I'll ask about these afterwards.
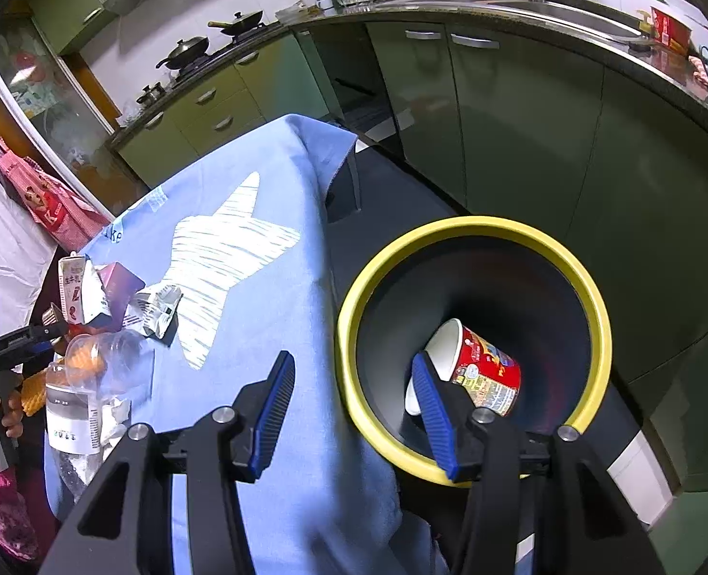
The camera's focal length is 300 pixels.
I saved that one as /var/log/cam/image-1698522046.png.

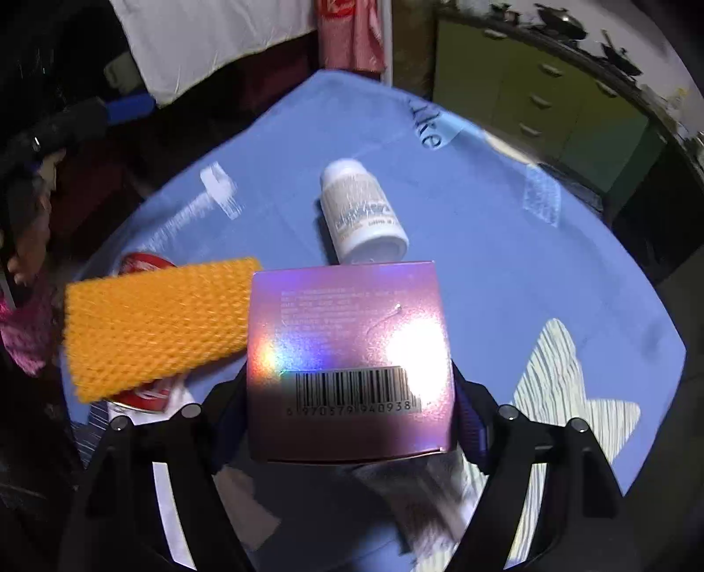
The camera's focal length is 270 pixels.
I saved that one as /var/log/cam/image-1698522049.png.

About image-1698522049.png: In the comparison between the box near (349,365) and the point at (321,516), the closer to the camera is the box near (349,365).
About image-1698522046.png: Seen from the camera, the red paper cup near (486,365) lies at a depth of 30.6 cm.
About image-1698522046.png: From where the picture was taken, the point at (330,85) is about 138.5 cm away.
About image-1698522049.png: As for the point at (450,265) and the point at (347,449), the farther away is the point at (450,265).
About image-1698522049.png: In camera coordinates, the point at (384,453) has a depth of 8.0 cm.
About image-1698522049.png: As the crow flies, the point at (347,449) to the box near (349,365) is 3.0 cm.
